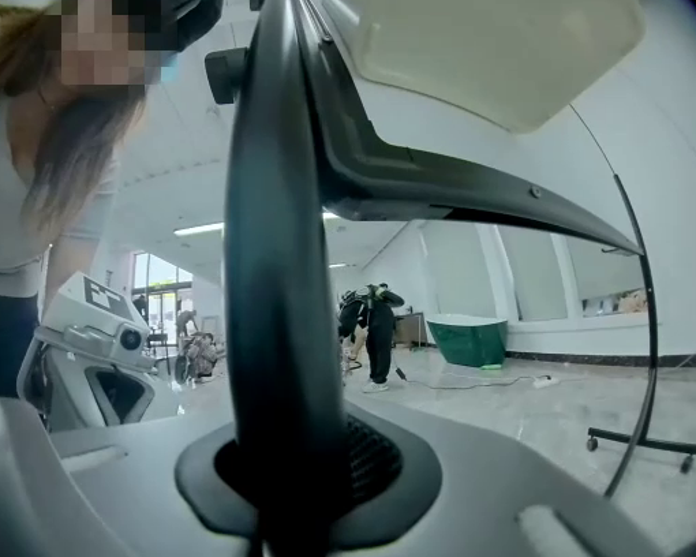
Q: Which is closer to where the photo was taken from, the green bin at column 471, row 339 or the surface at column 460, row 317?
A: The green bin at column 471, row 339
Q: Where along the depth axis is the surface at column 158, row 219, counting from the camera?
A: 7.9 ft
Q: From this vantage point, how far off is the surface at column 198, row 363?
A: 7.4 ft
